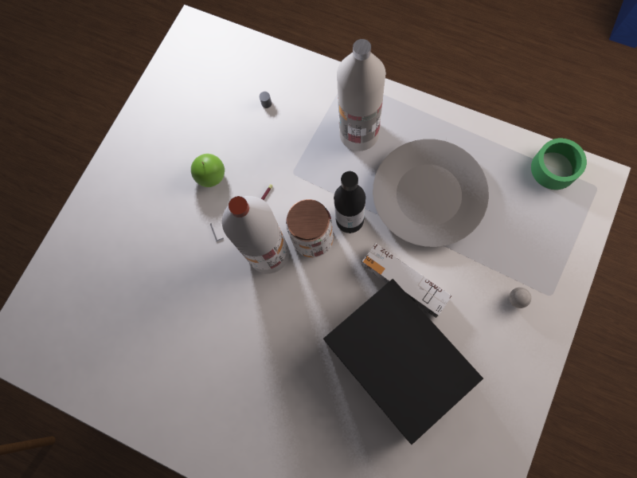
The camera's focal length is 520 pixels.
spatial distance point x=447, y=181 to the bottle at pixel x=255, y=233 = 18.7 inches
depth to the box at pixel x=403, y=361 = 37.2 inches
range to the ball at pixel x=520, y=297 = 39.8 inches
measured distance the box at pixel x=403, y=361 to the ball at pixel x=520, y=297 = 10.6 inches
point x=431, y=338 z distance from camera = 37.5 inches
